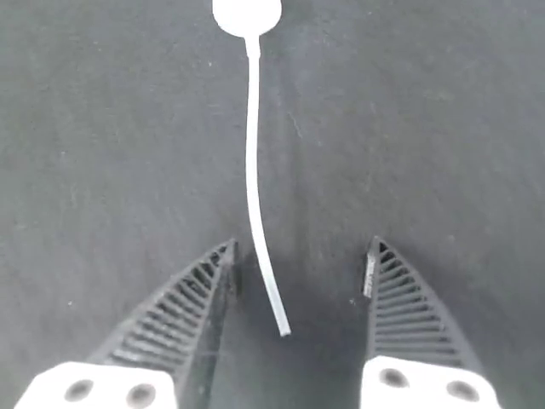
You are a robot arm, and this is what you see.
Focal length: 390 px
**Question:** What's the range from the camera to the spot at (130, 181)? (in millimeters) A rough figure will do. Reply in plain English.
**Answer:** It's 136 millimeters away.

**Question:** Depth to the spot at (285, 232), please. (in millimeters) A rough figure will do. Reply in plain English.
**Answer:** I'd estimate 128 millimeters.

**Question:** What's the camera's distance to the spot at (365, 136)? (in millimeters) A rough figure will do. Reply in plain English.
**Answer:** Its depth is about 133 millimeters.

**Question:** please estimate depth for the spot at (48, 136)
(in millimeters) A rough figure will do. Reply in plain English.
**Answer:** 143 millimeters, roughly.

**Question:** Depth-wise, the spot at (383, 263) or the spot at (274, 81): which comes first? Reply in plain English.
**Answer:** Closer: the spot at (383, 263)

**Question:** What's the depth of the spot at (524, 216) in this frame? (in millimeters) A rough figure will do. Reply in plain English.
**Answer:** Around 123 millimeters.

**Question:** How far off is the spot at (285, 232) from the spot at (130, 181)? (in millimeters) A rough figure will do. Reply in plain English.
**Answer:** roughly 57 millimeters

